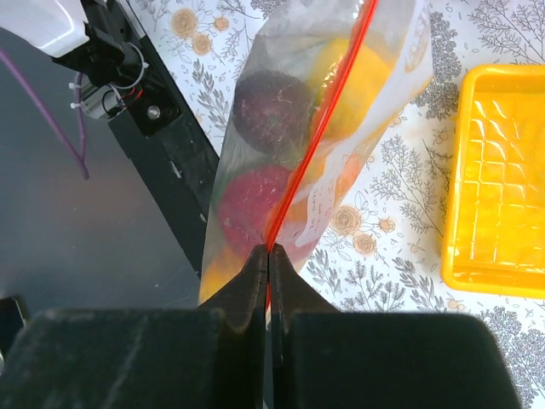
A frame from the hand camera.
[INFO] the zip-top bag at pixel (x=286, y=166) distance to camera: 15 cm.
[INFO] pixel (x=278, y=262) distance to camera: 12 cm.
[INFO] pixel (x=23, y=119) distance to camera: 54 cm.
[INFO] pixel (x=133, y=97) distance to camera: 49 cm.
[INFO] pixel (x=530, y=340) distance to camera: 43 cm.
